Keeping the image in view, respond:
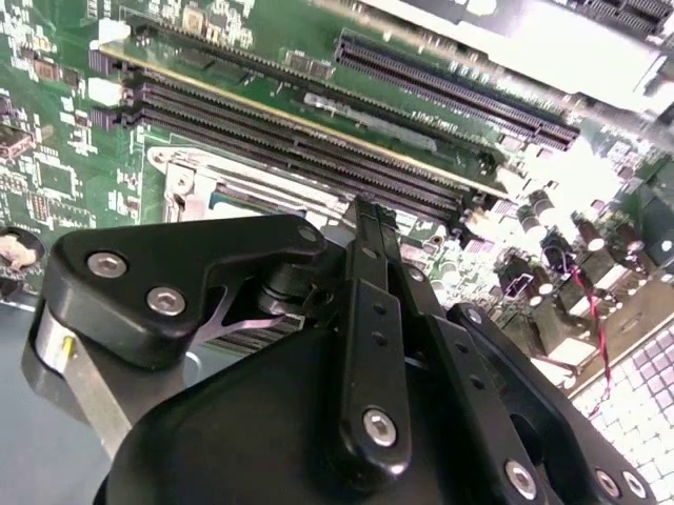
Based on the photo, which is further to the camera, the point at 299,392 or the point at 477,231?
the point at 477,231

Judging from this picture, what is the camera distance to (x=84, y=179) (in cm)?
18.6

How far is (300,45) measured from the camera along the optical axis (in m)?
0.144

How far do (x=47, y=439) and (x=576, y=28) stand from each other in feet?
0.811

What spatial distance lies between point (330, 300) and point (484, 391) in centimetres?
4.0

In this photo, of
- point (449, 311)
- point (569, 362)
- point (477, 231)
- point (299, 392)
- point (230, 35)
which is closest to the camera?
point (299, 392)

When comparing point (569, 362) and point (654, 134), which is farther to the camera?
point (569, 362)

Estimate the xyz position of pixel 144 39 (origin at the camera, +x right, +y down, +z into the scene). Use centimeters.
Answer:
(-6.1, -6.8, 13.3)

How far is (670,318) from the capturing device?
15.9 centimetres

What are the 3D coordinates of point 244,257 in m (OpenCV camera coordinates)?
(-0.020, 0.002, 0.093)

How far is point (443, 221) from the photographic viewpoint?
176mm

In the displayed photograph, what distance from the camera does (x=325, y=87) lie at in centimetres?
15.0

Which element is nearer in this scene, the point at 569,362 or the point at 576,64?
the point at 576,64

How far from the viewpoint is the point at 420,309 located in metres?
0.105

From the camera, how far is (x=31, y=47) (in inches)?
6.00

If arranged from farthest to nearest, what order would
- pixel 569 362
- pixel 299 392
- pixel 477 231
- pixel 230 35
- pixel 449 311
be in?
pixel 569 362, pixel 477 231, pixel 230 35, pixel 449 311, pixel 299 392

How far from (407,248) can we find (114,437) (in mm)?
140

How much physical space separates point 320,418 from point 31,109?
178 mm

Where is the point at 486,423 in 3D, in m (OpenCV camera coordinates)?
(0.026, 0.030, 0.072)

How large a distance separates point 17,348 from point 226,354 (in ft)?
0.354

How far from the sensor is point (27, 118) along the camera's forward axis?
0.558 feet

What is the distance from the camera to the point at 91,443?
19.6 centimetres
